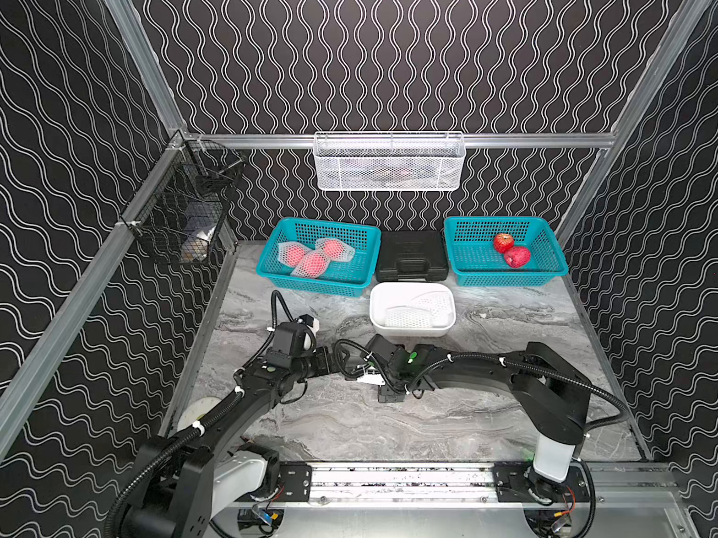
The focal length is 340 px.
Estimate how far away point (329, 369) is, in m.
0.772
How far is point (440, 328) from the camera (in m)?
0.944
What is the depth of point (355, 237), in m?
1.164
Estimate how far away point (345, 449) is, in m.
0.807
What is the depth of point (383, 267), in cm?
107.7
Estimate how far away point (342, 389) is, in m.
0.900
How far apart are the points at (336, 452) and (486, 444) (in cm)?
35.7
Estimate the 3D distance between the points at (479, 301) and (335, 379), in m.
0.504
